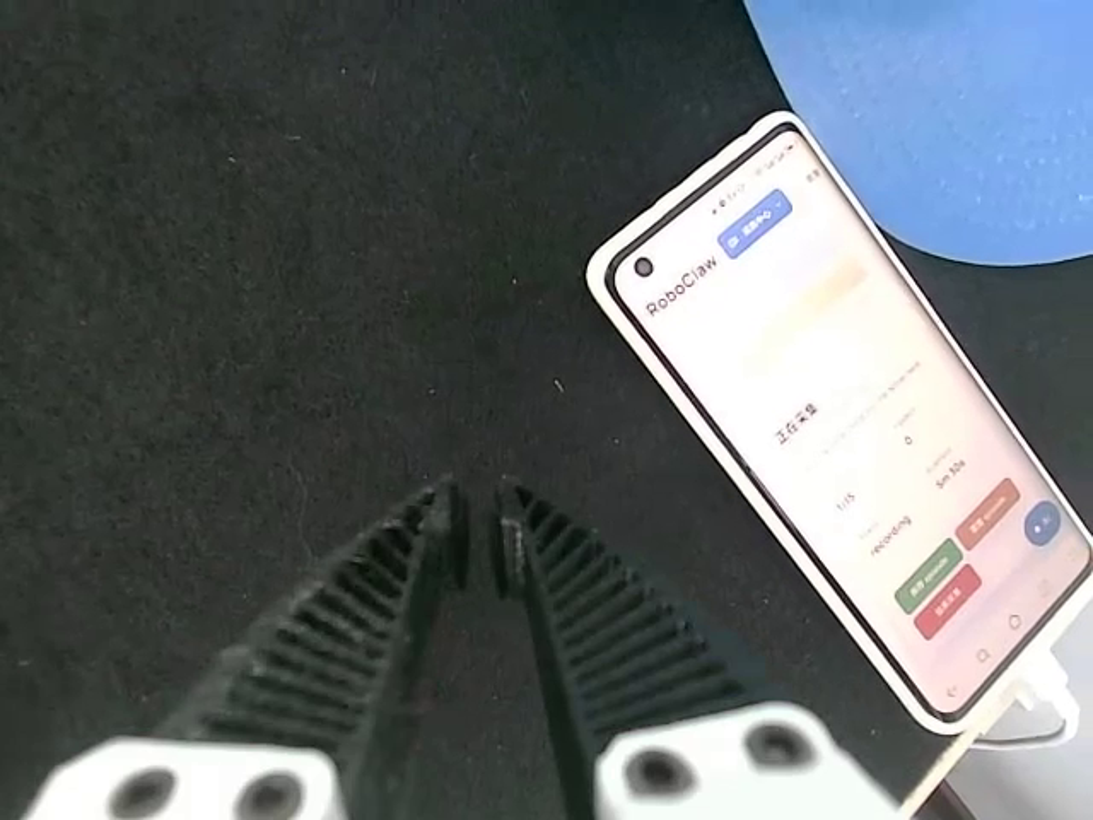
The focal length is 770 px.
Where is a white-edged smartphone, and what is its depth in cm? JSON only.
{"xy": [837, 429], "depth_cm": 20.9}
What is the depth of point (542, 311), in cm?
19.4
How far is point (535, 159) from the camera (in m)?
0.196
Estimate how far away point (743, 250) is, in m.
0.204
